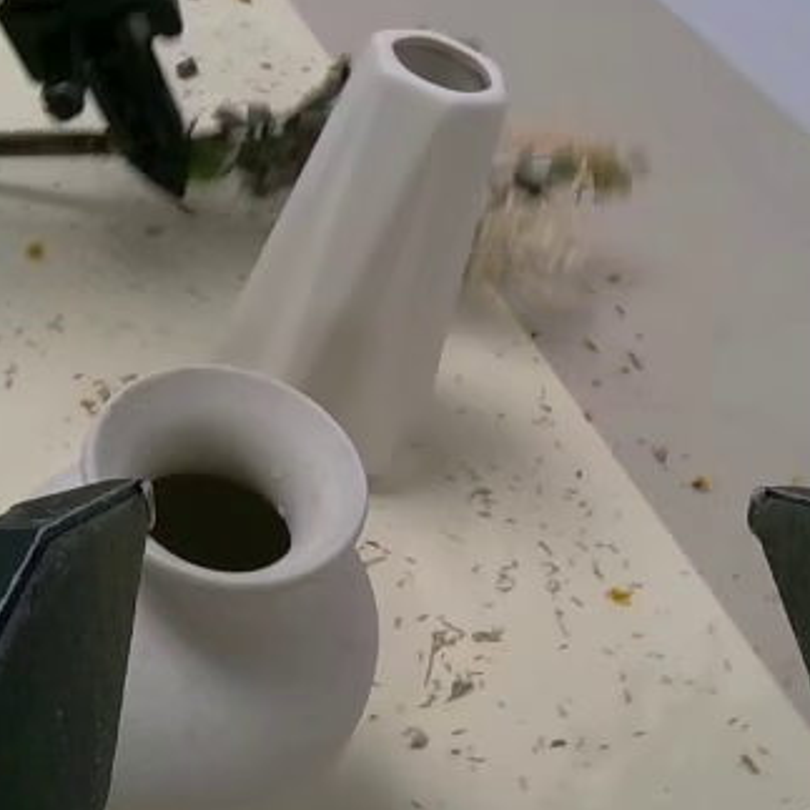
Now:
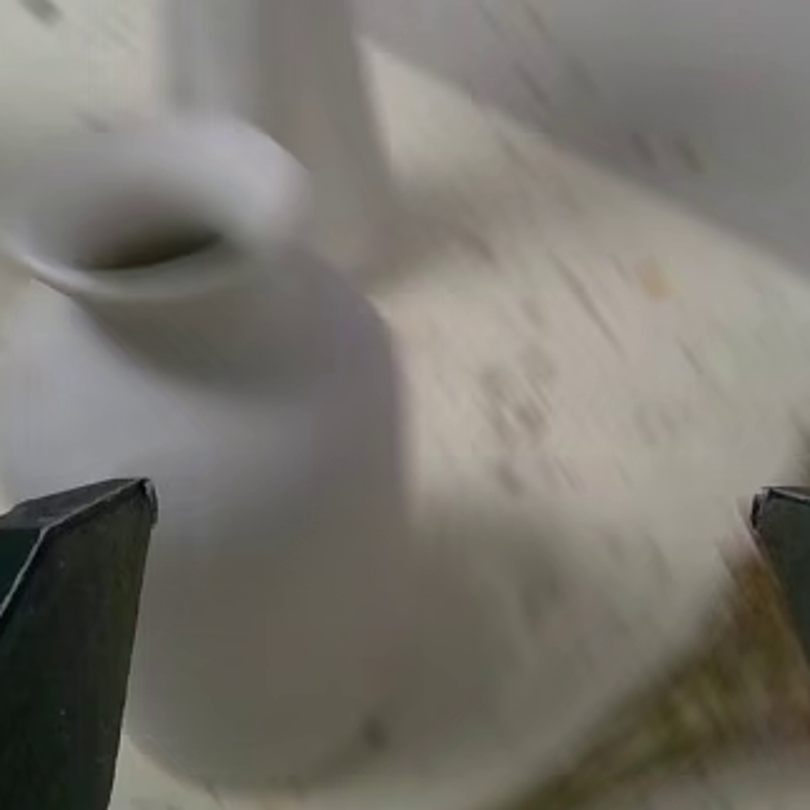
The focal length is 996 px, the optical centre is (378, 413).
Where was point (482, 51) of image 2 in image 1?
[556, 305]
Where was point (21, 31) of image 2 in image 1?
hidden
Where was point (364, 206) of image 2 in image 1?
[399, 433]
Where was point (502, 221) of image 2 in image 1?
[512, 480]
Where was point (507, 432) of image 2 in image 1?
[439, 691]
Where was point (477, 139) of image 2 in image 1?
[520, 389]
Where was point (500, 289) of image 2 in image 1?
[485, 546]
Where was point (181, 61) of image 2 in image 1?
[298, 255]
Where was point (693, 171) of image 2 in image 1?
[693, 502]
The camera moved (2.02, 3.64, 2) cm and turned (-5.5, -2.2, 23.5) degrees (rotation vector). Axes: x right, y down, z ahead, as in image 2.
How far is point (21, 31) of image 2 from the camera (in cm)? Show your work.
Match in image 1: hidden, so can't triangulate
Depth ~ 49.8 cm
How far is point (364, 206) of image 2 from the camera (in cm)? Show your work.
Match in image 1: (399, 433)
Lens distortion: small
Without the rotation = (399, 433) rotated by (5.5, 2.2, -23.5) degrees = (423, 322)
Disparity in y = 322 - 206 = 116 px
Pixels from centre = 322 - 413 = -91 px
Depth = (focal length * move down - pixels from centre * move ahead) / disparity = (996 * 3.64 - (-91) * 2) / 116 = (3625.44 - (-182)) / 116 = 3807.44 / 116 = 32.8 cm
